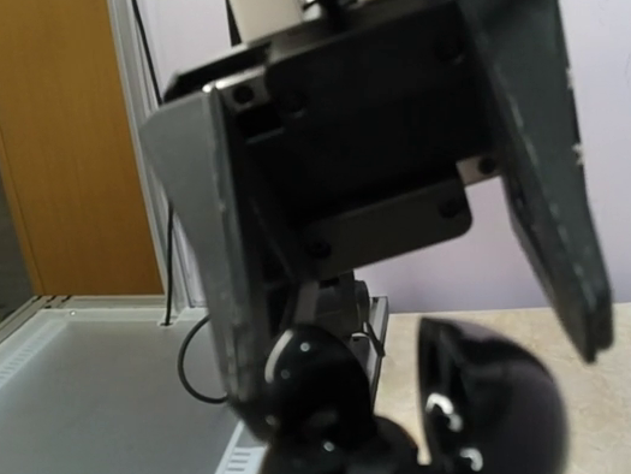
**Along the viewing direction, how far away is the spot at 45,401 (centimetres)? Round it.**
Approximately 68 cm

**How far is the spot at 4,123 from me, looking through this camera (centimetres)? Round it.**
Approximately 103 cm

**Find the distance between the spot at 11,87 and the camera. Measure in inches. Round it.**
Approximately 39 in

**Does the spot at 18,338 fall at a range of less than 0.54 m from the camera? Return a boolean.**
False

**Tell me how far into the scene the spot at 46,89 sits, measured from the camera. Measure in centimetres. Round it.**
Approximately 99 cm

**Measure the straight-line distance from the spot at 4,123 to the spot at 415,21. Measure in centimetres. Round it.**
Approximately 108 cm

